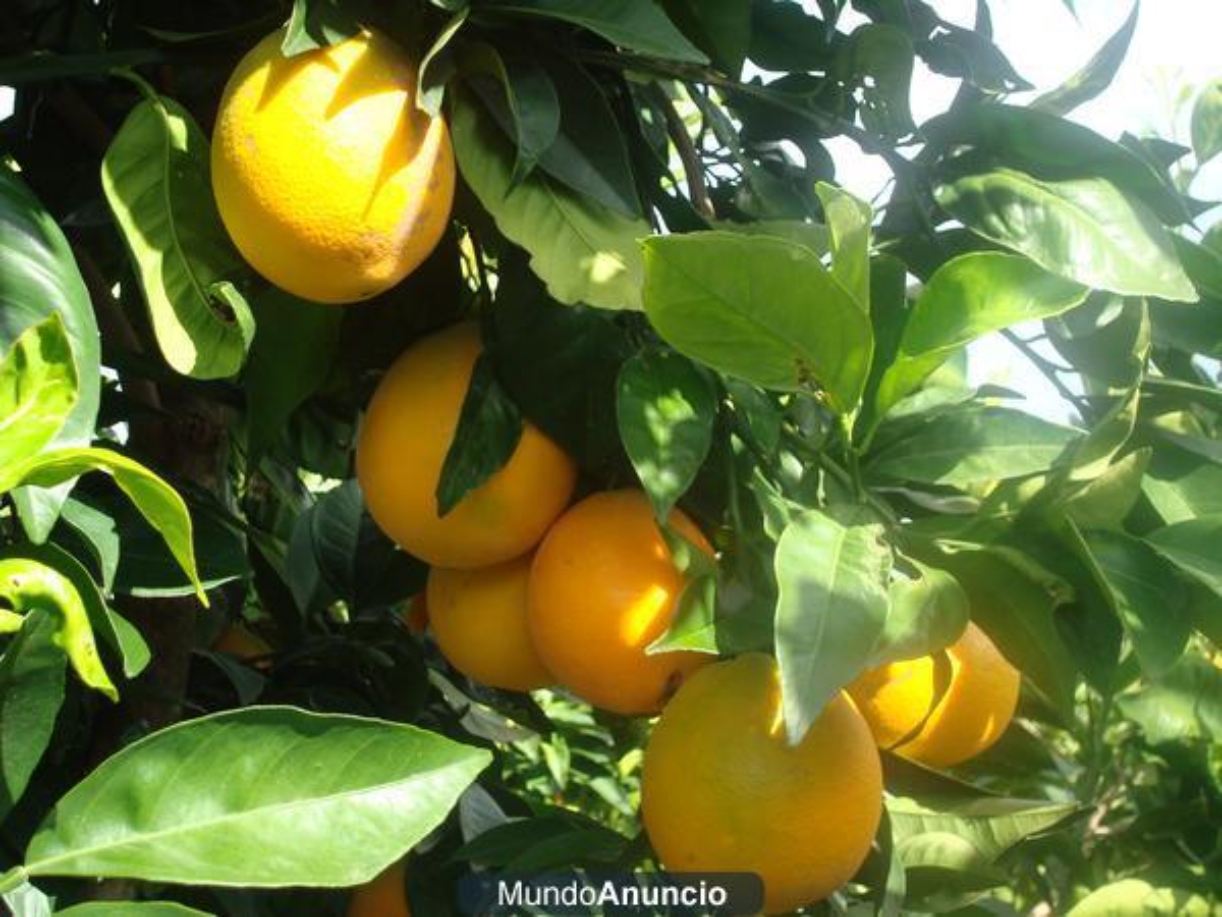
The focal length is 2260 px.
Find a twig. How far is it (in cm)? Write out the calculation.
Pixel: (685, 153)
Edges: (656, 84), (711, 219)
Size in pixels = √((711 − 656)² + (219 − 84)²) = 146 px
Real size ≈ 4.9 cm
Depth = focal length × real size / size in pixels = 2260 × 4.9 / 146 = 75.8 cm
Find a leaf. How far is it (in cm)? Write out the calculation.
Pixel: (257, 801)
Edges: (37, 830), (485, 765)
Size in pixels = √((485 − 37)² + (830 − 765)²) = 453 px
Real size ≈ 11.3 cm
Depth = focal length × real size / size in pixels = 2260 × 11.3 / 453 = 56.4 cm
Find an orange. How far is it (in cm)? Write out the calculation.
Pixel: (330, 168)
Edges: (282, 31), (367, 296)
Size in pixels = √((367 − 282)² + (296 − 31)²) = 278 px
Real size ≈ 7.8 cm
Depth = focal length × real size / size in pixels = 2260 × 7.8 / 278 = 63.4 cm
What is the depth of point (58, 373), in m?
0.53
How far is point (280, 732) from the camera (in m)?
0.57
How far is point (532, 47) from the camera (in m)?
0.69
